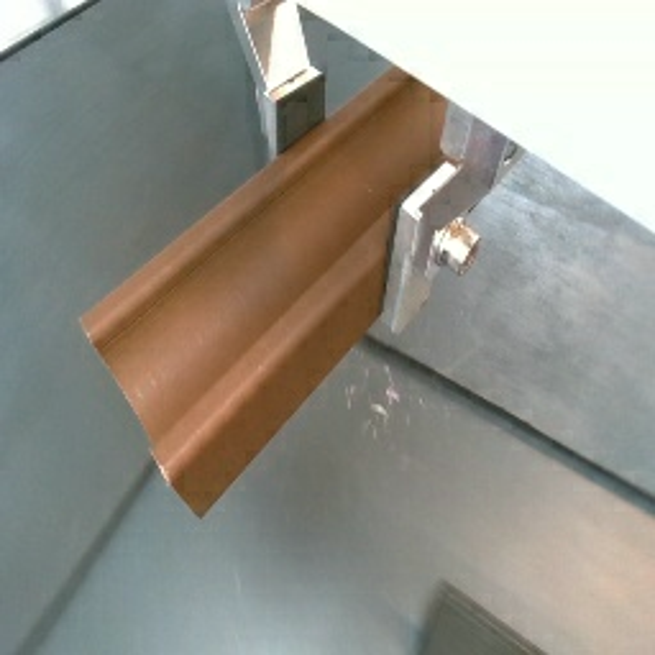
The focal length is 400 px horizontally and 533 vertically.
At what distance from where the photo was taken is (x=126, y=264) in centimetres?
28.9

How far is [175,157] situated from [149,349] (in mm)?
248

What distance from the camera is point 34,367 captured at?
0.822ft

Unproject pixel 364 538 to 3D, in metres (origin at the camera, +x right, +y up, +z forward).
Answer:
(0.031, -0.108, 0.276)

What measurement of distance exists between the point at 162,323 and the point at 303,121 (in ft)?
0.25

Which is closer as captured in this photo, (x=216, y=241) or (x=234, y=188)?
(x=216, y=241)

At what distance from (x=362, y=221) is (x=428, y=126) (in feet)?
0.16

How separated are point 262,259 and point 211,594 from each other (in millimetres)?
208

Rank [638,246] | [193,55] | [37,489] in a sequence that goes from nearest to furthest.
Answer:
[37,489] < [638,246] < [193,55]

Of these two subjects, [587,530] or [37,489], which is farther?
[587,530]

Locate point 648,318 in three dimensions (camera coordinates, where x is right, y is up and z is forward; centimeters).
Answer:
(22.7, 0.6, 27.4)

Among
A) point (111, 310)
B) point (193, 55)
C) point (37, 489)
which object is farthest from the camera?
point (193, 55)

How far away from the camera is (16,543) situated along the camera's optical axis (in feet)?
0.79

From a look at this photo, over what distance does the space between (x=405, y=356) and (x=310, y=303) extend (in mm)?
240

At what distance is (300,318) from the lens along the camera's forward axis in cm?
11.5

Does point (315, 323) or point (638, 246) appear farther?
point (638, 246)

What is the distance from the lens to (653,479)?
278 mm

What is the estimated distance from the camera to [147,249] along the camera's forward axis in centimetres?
30.0

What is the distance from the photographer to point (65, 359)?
0.26 meters

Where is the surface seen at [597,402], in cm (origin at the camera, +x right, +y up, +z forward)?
(20.1, -3.9, 28.7)

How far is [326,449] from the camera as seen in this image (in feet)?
1.01

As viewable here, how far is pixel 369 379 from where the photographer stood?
0.33 metres

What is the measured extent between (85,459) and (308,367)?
0.714 feet
